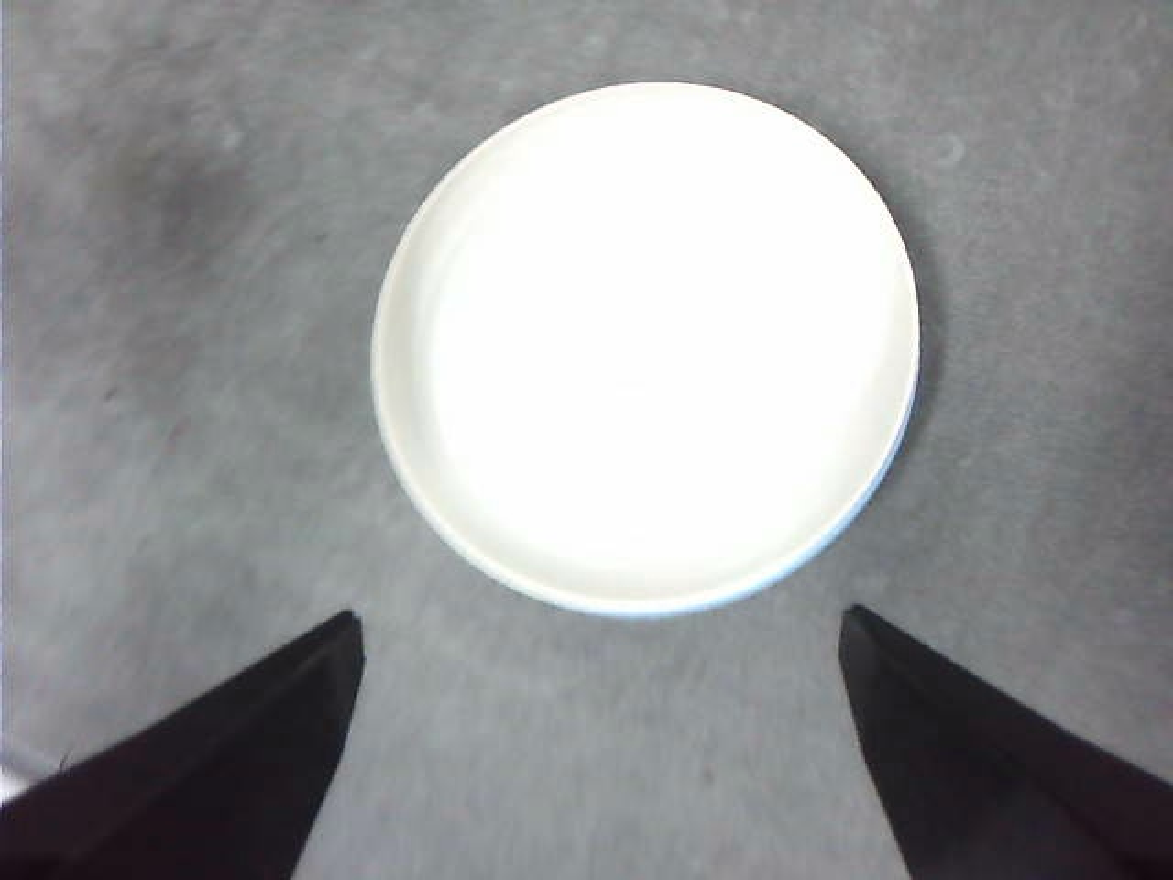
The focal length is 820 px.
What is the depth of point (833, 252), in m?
0.320
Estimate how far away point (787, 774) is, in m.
0.288
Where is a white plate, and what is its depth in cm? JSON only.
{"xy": [646, 349], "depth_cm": 33.4}
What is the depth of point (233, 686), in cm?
9.7
